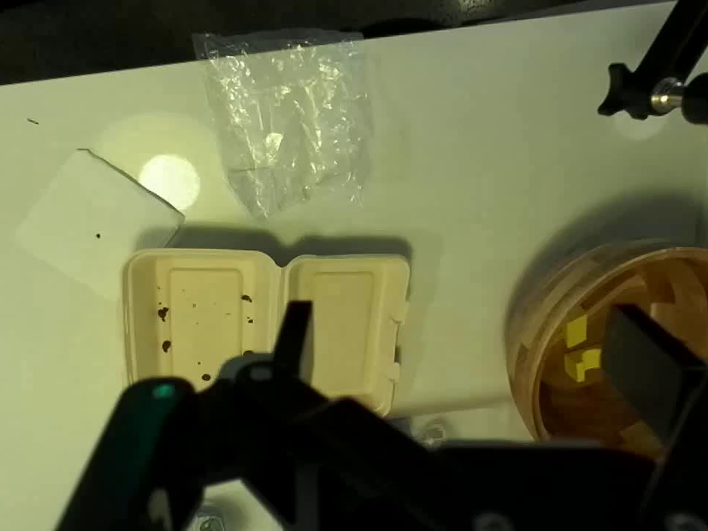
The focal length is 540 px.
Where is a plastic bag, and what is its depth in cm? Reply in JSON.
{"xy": [299, 125], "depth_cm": 56.5}
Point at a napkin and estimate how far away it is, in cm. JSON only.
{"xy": [94, 220], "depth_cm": 55.9}
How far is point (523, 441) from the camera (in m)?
0.765
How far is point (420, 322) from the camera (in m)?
0.684
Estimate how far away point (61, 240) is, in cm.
55.9
